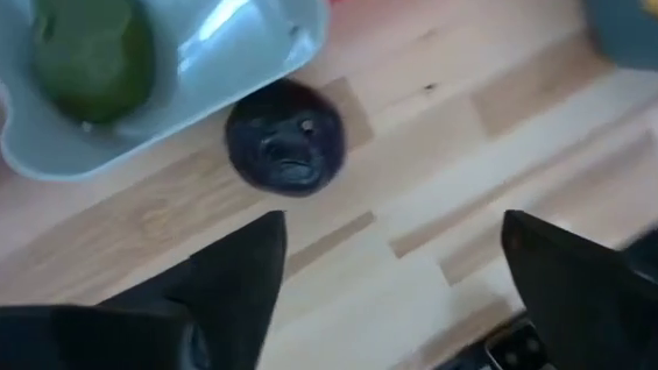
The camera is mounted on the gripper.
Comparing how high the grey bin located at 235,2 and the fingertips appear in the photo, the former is higher.
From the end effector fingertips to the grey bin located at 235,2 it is 7 in.
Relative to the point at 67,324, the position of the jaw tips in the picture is higher.
